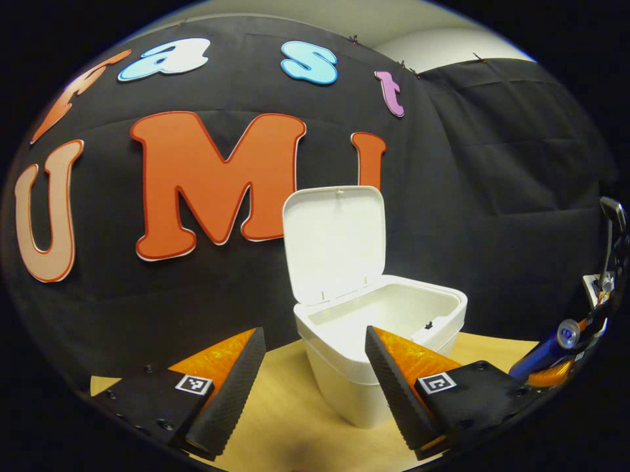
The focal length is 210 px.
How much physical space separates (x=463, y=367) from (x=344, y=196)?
309 mm

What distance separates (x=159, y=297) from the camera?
332 mm

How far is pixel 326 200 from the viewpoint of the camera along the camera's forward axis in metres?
0.324

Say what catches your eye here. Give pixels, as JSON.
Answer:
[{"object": "white bin", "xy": [344, 377]}]

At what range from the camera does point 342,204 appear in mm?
337

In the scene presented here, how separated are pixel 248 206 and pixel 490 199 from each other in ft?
2.849

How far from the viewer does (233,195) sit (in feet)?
1.325

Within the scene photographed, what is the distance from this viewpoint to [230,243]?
410 mm

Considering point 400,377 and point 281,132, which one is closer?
point 400,377

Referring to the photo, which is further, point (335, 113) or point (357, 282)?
point (335, 113)

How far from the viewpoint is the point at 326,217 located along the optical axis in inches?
13.01

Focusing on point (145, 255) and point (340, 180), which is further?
point (340, 180)

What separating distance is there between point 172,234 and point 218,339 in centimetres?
30.4

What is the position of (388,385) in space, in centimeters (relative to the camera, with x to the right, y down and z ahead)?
(3.9, 9.0, 8.0)

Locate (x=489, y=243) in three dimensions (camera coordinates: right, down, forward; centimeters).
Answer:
(68.3, 3.0, 61.1)

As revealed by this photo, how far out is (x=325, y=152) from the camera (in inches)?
20.49

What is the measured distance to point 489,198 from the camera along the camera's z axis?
0.613 metres

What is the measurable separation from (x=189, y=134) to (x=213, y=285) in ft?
1.197
